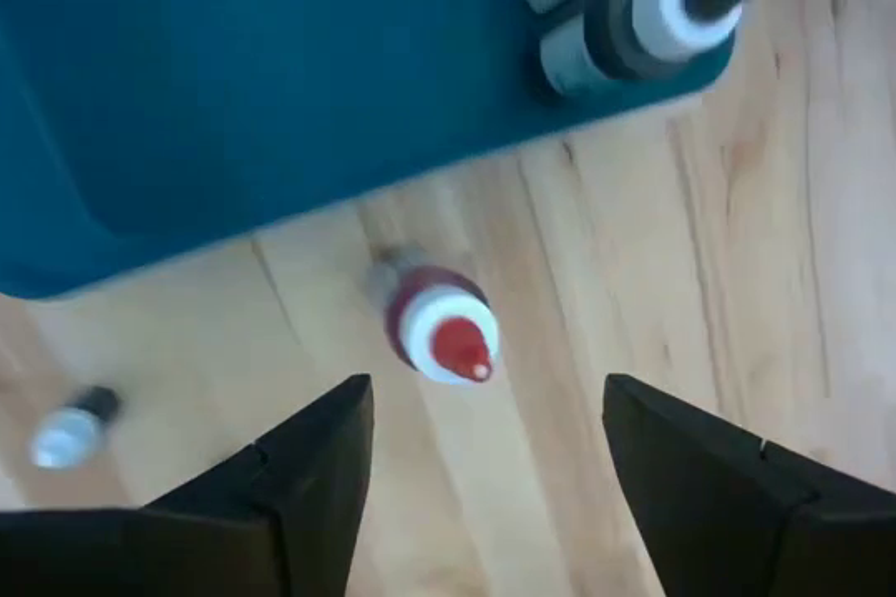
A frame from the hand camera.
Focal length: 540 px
### How far left/right must the TCP travel to sit in line with the red-capped food coloring bottle @ x=443, y=332 in mm? A rough figure will do. Don't use digits.
left: nine millimetres

### How far must you still advance to be level with the red-capped food coloring bottle @ x=443, y=332 in mm? A rough figure will do. Don't use digits.
forty-four millimetres

